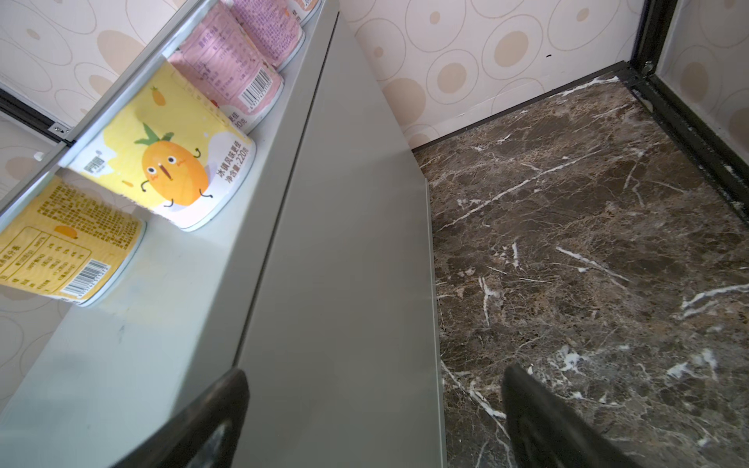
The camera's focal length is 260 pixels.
[INFO] fingertips to the yellow pineapple can seen at column 170, row 155: 14.0cm
[INFO] required lateral move for the pink can seen at column 219, row 61: left
[INFO] fingertip-to-marble seen at column 591, row 244 lateral offset: right 30.4cm
[INFO] Hand cam up/down from the tool axis for the pink can seen at column 219, row 61: up
[INFO] camera depth of the marble seen at column 591, row 244: 36.2cm
[INFO] tool tip to the pink can seen at column 219, row 61 along axis: 14.4cm
